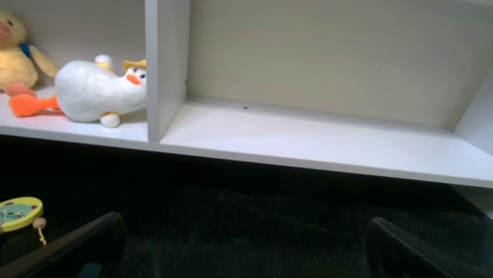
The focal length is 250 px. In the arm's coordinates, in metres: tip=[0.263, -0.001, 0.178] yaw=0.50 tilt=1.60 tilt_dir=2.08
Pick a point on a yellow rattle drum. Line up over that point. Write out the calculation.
Yellow rattle drum: at (19, 212)
Where the gripper would land: below the picture
Error right in the picture ≈ -0.243 m
Error up in the picture ≈ 0.136 m
Picture right, in the arm's axes = (cos(yaw), sin(yaw)) = (cos(0.50), sin(0.50)) = (0.878, 0.479)
Picture up, in the arm's axes = (-sin(yaw), cos(yaw)) = (-0.479, 0.878)
Move = error right * picture right + error up * picture up = -0.243 * (0.878, 0.479) + 0.136 * (-0.479, 0.878) = (-0.278, 0.003) m
Target = tip + move = (0.263, -0.001) + (-0.278, 0.003) = (-0.015, 0.002) m
Length of the move = sqrt((-0.278)^2 + 0.003^2) = 0.278 m
Lined up already (within 0.02 m)? 0.278 >= 0.02, so no
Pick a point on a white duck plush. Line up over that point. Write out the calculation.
White duck plush: at (96, 89)
Where the gripper would land: below the picture
Error right in the picture ≈ -0.178 m
Error up in the picture ≈ 0.212 m
Picture right, in the arm's axes = (cos(yaw), sin(yaw)) = (cos(0.50), sin(0.50)) = (0.878, 0.479)
Picture up, in the arm's axes = (-sin(yaw), cos(yaw)) = (-0.479, 0.878)
Move = error right * picture right + error up * picture up = -0.178 * (0.878, 0.479) + 0.212 * (-0.479, 0.878) = (-0.258, 0.101) m
Target = tip + move = (0.263, -0.001) + (-0.258, 0.101) = (0.005, 0.100) m
Length of the move = sqrt((-0.258)^2 + 0.101^2) = 0.277 m
Lined up already (within 0.02 m)? 0.277 >= 0.02, so no
